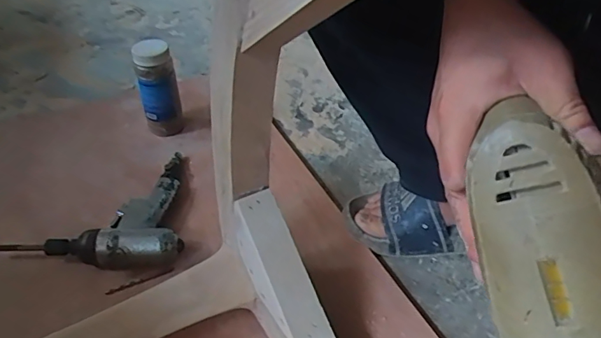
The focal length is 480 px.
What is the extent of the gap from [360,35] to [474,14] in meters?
0.156

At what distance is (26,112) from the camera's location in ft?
2.850

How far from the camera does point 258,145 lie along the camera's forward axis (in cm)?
43.1

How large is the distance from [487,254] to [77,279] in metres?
0.496

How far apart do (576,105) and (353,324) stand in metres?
0.324

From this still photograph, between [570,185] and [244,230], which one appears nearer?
[570,185]

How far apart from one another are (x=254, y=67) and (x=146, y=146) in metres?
0.461

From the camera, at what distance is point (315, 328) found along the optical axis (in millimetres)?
446

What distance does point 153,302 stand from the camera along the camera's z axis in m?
0.457

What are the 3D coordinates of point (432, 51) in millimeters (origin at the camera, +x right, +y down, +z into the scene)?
(128, -114, 471)

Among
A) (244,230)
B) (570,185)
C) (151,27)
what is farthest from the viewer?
(151,27)

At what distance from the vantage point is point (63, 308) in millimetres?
556

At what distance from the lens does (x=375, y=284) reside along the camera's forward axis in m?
0.557

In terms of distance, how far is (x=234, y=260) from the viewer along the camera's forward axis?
19.04 inches

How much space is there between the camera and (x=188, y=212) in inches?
24.78

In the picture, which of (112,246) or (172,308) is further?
(112,246)

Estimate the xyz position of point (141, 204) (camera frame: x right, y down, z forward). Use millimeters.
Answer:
(-198, 44, 599)

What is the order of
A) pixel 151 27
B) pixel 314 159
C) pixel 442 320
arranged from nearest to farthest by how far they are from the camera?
pixel 442 320
pixel 314 159
pixel 151 27

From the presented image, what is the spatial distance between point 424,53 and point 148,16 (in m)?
0.812

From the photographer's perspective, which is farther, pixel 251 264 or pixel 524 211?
pixel 251 264

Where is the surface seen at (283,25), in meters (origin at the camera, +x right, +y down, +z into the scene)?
(-0.010, -0.087, 0.292)

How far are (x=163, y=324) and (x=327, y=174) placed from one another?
33.3 cm

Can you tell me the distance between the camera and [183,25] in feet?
3.503
